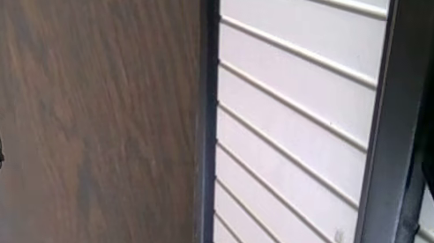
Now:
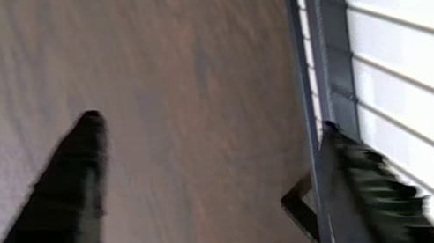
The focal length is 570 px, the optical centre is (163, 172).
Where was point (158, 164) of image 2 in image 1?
out of view
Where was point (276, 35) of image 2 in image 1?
[181, 168]
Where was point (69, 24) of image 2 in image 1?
out of view
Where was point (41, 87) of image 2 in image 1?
out of view
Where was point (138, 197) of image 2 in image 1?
out of view
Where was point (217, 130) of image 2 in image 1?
out of view
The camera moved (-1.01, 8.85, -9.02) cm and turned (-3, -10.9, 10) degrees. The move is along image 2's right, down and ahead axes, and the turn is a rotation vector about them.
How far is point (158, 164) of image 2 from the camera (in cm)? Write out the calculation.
Same point in image 1: out of view, so can't triangulate
Estimated depth: about 53.2 cm
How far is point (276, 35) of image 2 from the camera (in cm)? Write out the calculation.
Same point in image 1: (181, 168)
Lens distortion: small
Without the rotation = (181, 168) rotated by (3, 10.9, -10) degrees = (287, 125)
Disparity in y = 125 - 35 = 90 px
Pixels from centre = 125 - 172 = -47 px
Depth = (focal length * move down - pixels from centre * move ahead) / disparity = (570 * 8.85 - (-47) * (-9.02)) / 90 = (5044.5 - 423.94) / 90 = 4620.56 / 90 = 51.3 cm
